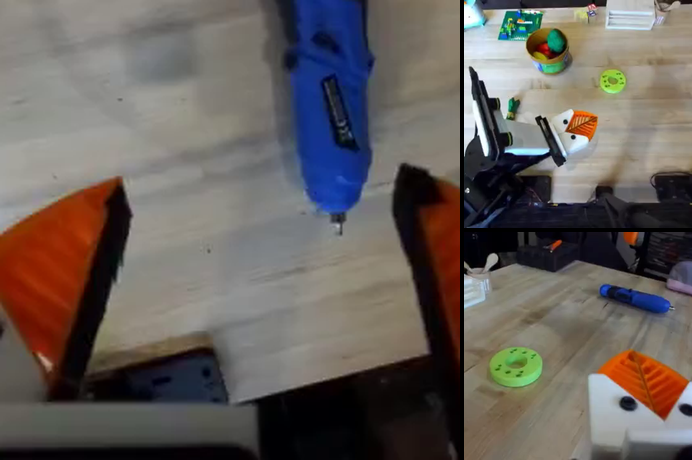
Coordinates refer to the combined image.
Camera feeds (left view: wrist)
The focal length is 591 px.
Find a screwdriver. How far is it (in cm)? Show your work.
Pixel: (323, 58)
Edge pixels: (286, 67), (372, 59)
Size in pixels = sqrt((372 - 286)^2 + (67 - 59)^2) = 86 px
Actual size ≈ 5.2 cm
Distance from the camera = focal length * actual size / size in pixels = 591 * 5.2 / 86 = 35.7 cm
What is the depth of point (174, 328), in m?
0.43
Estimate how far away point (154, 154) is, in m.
0.39
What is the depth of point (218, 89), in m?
0.38
